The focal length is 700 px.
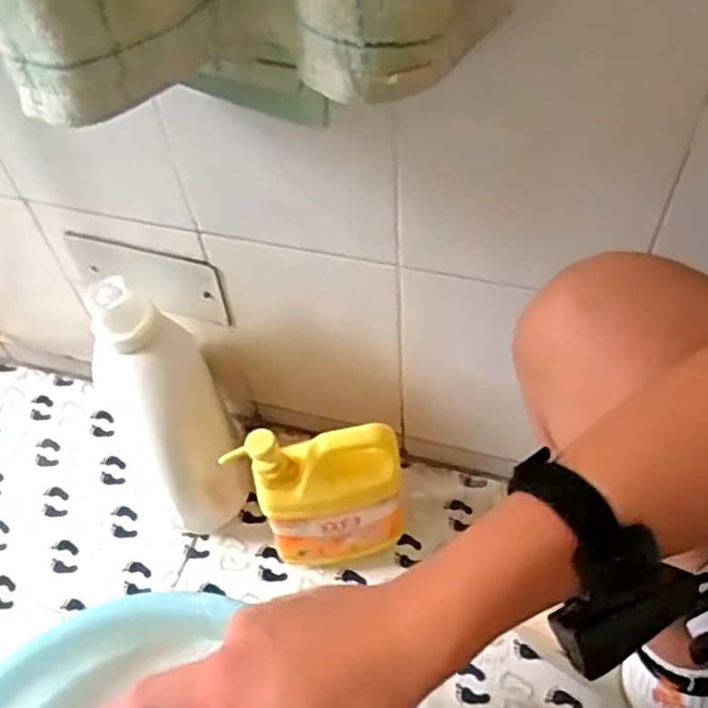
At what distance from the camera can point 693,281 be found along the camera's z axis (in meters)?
0.424

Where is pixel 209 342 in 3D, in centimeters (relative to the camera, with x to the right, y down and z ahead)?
(-17.3, -1.4, 84.0)

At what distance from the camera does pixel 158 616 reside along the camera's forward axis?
562 millimetres

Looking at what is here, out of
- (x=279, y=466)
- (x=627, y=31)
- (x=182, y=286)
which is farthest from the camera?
(x=182, y=286)

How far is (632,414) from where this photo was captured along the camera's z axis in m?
0.351

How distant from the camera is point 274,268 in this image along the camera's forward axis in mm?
698

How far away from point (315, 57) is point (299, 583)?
2.035 feet

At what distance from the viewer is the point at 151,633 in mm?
567

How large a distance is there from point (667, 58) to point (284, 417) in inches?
24.30

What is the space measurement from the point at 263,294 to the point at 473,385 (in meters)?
0.270

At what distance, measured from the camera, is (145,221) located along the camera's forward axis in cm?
69.3

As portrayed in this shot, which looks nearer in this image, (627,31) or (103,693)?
(627,31)

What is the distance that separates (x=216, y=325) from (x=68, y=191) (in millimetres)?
211

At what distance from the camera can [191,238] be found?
2.280ft

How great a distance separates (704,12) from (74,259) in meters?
0.644

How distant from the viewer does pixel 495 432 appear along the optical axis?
2.800 ft

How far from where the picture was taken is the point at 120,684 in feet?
1.979

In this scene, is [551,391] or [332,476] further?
[332,476]

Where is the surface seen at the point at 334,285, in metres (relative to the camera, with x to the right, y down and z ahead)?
(-0.019, -0.068, 0.699)

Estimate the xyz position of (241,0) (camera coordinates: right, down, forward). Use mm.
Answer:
(-69, -218, 434)

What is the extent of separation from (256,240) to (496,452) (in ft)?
1.319

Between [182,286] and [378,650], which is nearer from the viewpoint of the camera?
[378,650]

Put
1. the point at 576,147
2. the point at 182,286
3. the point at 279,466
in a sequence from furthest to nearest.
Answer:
the point at 182,286, the point at 279,466, the point at 576,147
